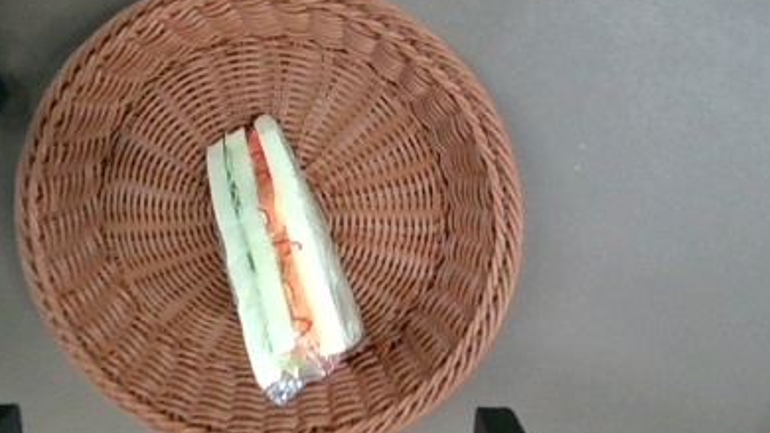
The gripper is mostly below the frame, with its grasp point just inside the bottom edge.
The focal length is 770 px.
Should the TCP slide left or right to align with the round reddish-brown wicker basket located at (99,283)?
From what I can see, left.
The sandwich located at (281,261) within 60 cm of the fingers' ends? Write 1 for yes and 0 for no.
1
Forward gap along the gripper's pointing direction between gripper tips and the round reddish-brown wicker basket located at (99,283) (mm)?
About 317 mm along the axis.
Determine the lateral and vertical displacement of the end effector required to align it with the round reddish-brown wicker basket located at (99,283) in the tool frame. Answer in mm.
It's 121 mm to the left and 72 mm down in the gripper's frame.
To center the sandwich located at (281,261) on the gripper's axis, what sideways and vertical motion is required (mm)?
To line the gripper up with the sandwich located at (281,261) in its own frame, it should move 2 mm to the left and 33 mm down.
